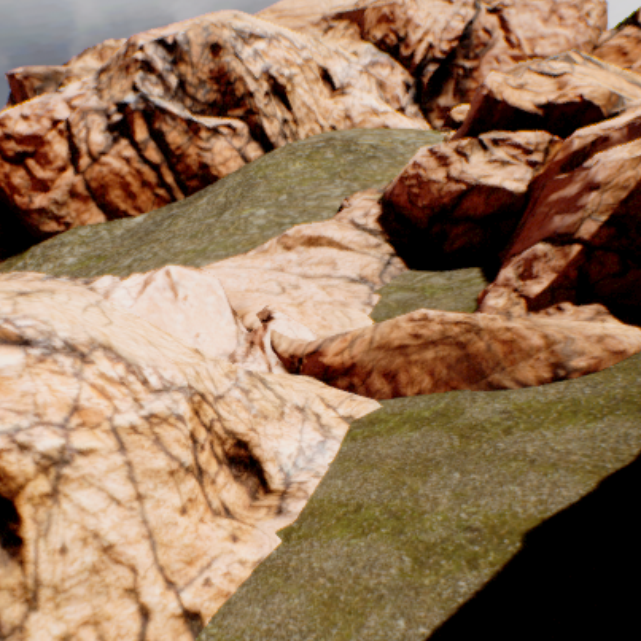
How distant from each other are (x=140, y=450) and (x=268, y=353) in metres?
7.29

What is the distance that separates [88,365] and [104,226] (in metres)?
39.7

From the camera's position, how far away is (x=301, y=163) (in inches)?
1602

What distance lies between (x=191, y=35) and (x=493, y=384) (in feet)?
151

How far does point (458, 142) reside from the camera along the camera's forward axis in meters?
22.3

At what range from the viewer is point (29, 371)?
274 inches

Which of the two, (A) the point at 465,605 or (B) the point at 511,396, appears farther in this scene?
(B) the point at 511,396

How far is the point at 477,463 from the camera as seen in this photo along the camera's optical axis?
880 centimetres

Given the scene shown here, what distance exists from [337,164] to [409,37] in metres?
29.9

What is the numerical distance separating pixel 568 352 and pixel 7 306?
33.2 feet

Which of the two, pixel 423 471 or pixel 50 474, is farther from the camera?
pixel 423 471

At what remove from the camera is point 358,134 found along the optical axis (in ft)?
156

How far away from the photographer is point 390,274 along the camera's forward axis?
21.3 meters

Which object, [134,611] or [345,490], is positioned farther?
[345,490]

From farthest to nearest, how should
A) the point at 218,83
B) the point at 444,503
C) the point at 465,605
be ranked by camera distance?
the point at 218,83 → the point at 444,503 → the point at 465,605

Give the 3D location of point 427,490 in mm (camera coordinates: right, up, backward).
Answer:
(1750, -2880, -8564)

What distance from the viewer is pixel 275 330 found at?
1486 cm

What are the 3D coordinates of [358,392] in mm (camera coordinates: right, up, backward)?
(874, -1788, -12484)

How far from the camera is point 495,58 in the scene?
64.6 m

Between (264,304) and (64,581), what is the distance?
464 inches

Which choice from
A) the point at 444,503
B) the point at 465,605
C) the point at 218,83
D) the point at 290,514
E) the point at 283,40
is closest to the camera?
the point at 465,605

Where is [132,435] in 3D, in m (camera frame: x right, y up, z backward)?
(-2.87, -1.75, -7.30)

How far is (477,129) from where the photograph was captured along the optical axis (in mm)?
23330
